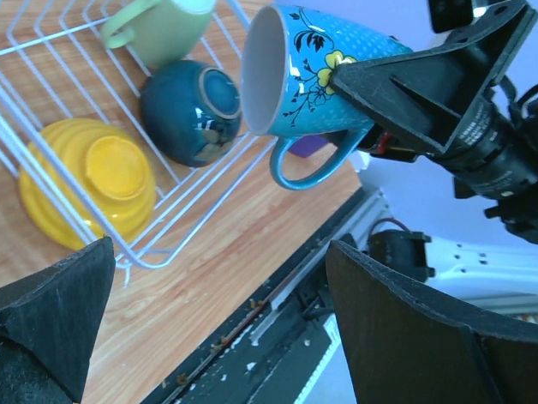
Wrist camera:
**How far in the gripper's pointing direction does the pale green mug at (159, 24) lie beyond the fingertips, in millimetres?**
Around 286 mm.

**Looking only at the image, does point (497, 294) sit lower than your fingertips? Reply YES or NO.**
YES.

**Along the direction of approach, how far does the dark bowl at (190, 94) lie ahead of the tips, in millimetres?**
Around 237 mm.

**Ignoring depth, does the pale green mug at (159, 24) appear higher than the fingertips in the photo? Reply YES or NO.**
YES.

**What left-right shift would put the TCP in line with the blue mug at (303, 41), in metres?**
Right 0.046 m.

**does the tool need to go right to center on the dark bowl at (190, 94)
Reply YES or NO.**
NO.

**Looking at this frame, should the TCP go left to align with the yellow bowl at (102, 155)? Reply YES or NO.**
YES.

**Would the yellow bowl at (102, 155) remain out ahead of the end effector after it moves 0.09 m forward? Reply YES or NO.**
YES.

